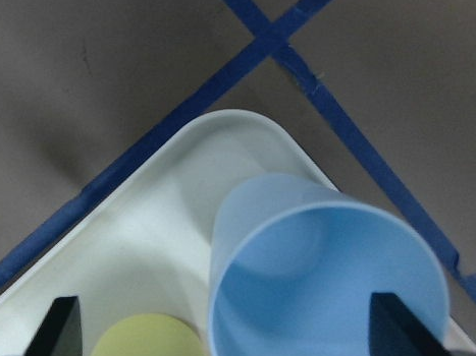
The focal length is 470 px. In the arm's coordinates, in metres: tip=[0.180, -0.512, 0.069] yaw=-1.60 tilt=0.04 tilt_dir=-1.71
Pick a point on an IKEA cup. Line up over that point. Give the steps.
IKEA cup: pixel (303, 253)
Going straight down, the gripper lands at: (221, 305)
Offset right in the image ≈ 0.046 m
Offset up in the image ≈ -0.008 m, ignoring height (the point only appears above the landing spot because of the viewpoint)
Image right, in the arm's axes = (cos(yaw), sin(yaw)) = (cos(-1.60), sin(-1.60)) = (-0.029, -1.000)
Image up, in the arm's axes = (-sin(yaw), cos(yaw)) = (1.000, -0.029)
Move = offset right × image right + offset up × image up = 0.046 × (-0.029, -1.000) + (-0.008) × (1.000, -0.029) = (-0.009, -0.046) m
New position = tip + move = (0.180, -0.512) + (-0.009, -0.046) = (0.171, -0.558) m
Length of the move = √((-0.009)² + (-0.046)²) = 0.047 m
Lined up before the move (within 0.02 m)? 0.047 ≥ 0.02, so no
